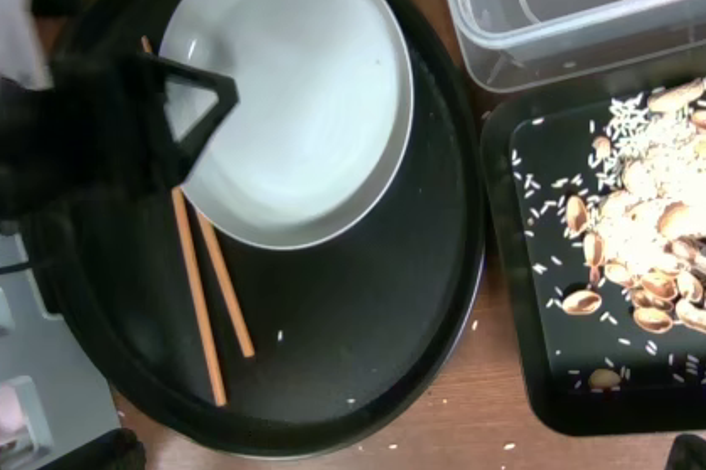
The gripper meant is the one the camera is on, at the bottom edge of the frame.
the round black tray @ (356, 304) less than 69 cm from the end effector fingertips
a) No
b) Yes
b) Yes
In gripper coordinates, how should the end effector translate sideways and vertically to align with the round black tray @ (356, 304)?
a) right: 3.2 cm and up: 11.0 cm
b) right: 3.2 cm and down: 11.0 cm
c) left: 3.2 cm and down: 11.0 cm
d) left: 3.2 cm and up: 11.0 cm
c) left: 3.2 cm and down: 11.0 cm
